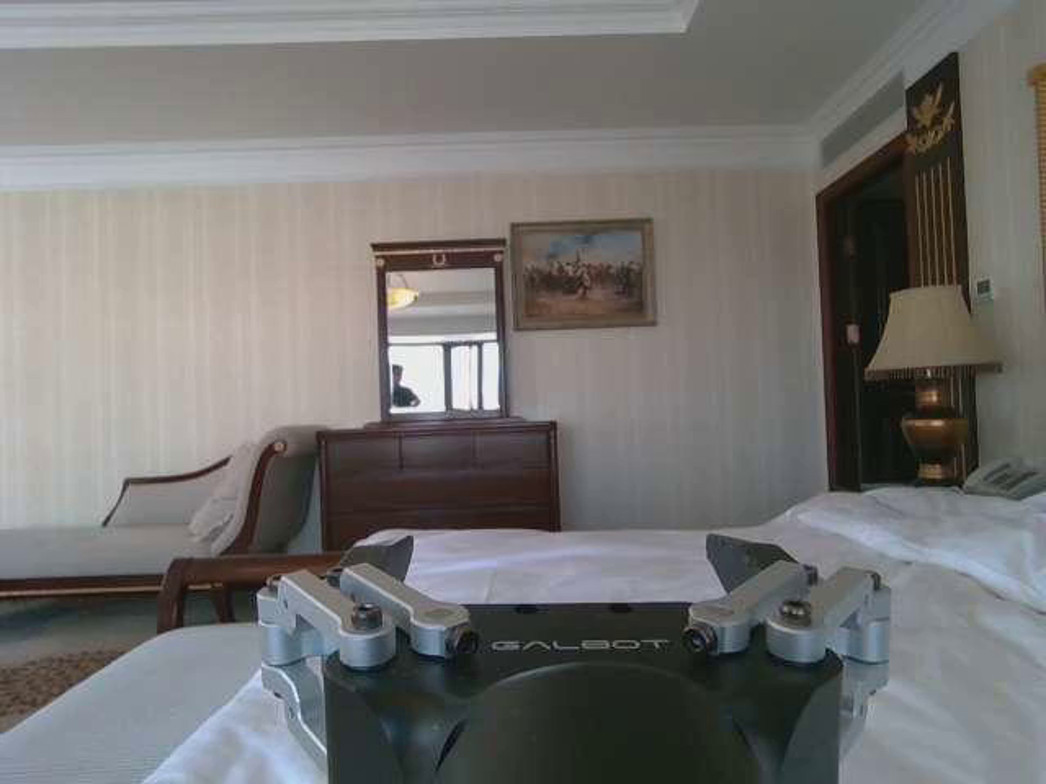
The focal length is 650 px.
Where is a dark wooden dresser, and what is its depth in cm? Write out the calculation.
Position in the image: (478, 472)
Opposite edges: (321, 490), (557, 469)
Span in the image = √((557 - 321)² + (490 - 469)²) = 237 px
Actual span ≈ 112.7 cm
Depth = focal length · actual span / span in the image = 650 · 112.7 / 237 = 309.1 cm
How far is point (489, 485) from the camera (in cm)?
307.6
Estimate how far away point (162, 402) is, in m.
3.496
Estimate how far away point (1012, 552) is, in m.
1.017
